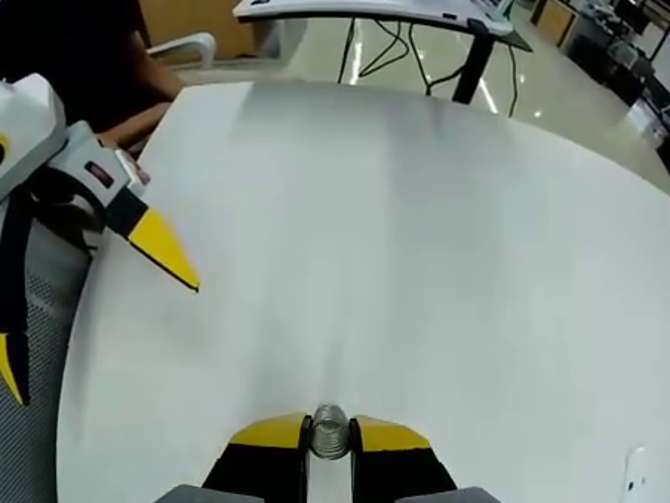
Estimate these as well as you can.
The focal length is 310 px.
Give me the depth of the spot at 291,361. 20.9 cm
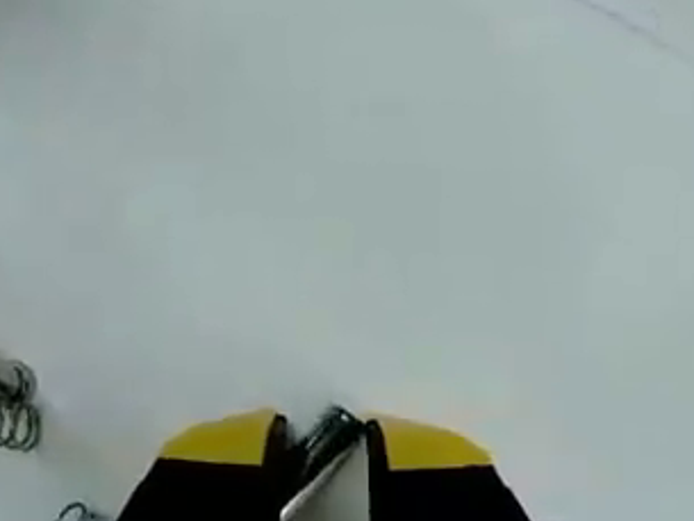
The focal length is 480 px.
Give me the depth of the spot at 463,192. 17.1 cm
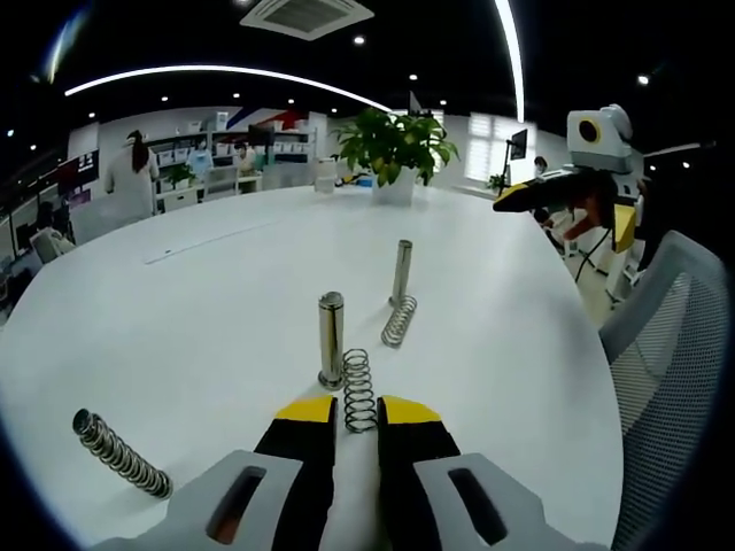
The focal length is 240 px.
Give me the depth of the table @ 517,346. 16.6 cm
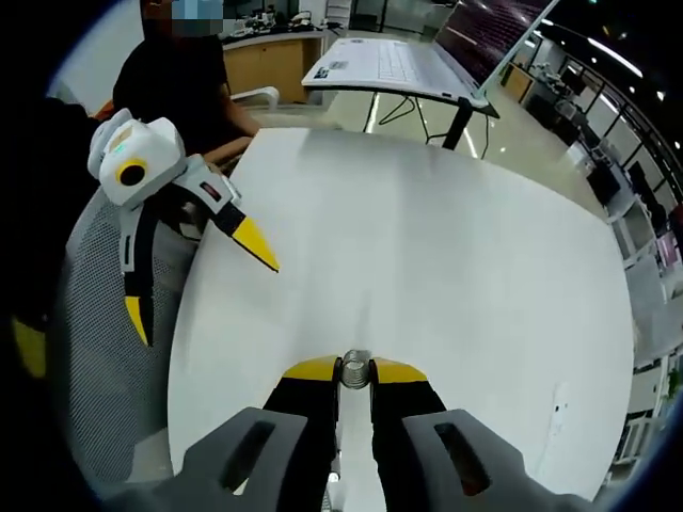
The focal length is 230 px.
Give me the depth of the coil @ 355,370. 11.1 cm
